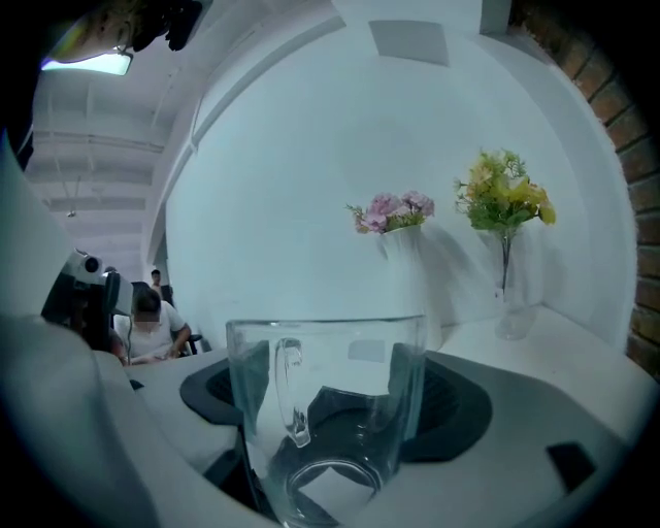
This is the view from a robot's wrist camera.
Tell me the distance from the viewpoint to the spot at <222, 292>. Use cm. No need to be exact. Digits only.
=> 69
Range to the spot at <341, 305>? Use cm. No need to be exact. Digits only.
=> 42
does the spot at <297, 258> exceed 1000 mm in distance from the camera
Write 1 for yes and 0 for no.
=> 0
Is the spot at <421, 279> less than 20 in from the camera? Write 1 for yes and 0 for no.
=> 1
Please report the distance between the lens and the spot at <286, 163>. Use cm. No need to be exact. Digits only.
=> 45
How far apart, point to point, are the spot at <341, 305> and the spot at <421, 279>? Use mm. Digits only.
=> 230
